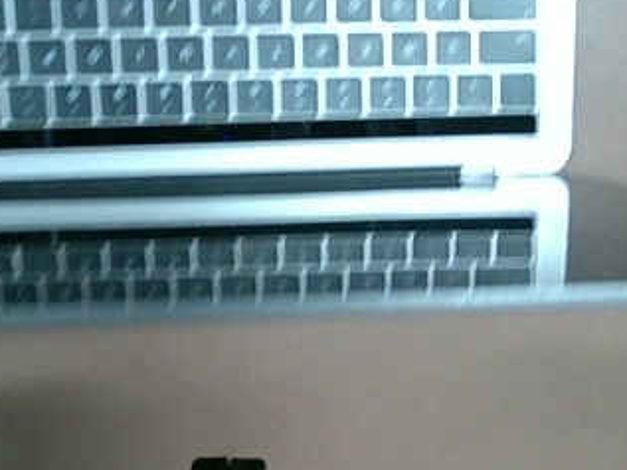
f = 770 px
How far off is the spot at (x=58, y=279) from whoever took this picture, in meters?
0.276 meters from the camera.
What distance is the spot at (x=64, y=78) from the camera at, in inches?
Maybe 12.3 inches.
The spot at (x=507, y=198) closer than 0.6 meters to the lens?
yes
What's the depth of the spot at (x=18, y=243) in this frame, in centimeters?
29.4 centimeters, roughly.
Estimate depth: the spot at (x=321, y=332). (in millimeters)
347 millimeters.
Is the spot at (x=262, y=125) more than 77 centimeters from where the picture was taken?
no
